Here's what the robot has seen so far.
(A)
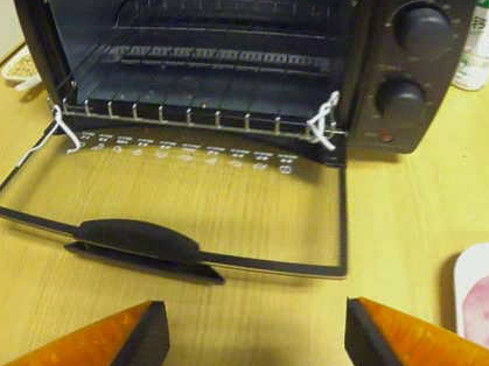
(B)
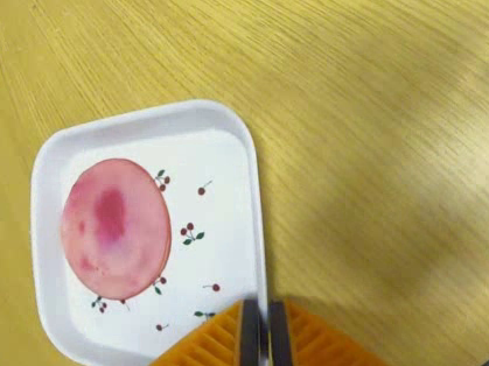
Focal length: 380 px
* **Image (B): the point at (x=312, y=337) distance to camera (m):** 0.12
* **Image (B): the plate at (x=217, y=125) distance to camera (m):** 0.18
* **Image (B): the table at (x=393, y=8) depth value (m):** 0.15
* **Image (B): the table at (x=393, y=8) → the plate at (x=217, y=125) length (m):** 0.11
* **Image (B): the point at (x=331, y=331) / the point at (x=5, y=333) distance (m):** 0.28
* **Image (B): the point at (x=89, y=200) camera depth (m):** 0.20
